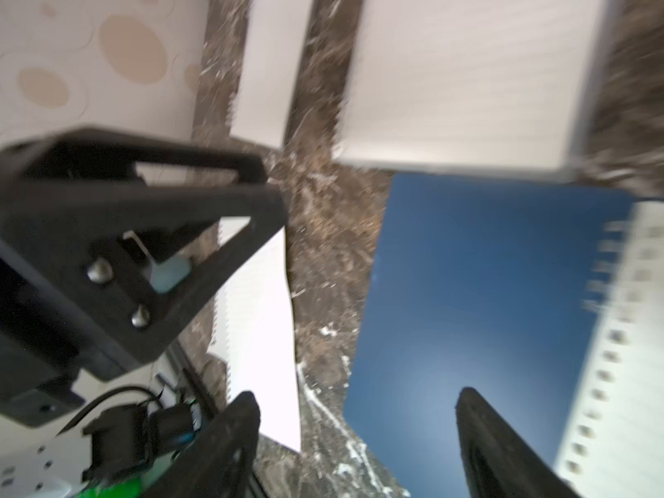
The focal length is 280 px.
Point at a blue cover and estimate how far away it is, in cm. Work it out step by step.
Location: (475, 317)
Edges: (365, 309), (583, 359)
Apparent span = √((583 - 365)² + (359 - 309)²) = 224 px
Real span ≈ 14.6 cm
Distance = focal length · real span / apparent span = 280 · 14.6 / 224 = 18.2 cm
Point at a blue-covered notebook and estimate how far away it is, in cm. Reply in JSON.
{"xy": [569, 299], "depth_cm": 15.0}
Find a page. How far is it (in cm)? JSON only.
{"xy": [660, 429], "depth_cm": 12.6}
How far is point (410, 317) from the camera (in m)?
0.214
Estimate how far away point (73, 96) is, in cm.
49.1
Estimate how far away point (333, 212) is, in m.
0.279
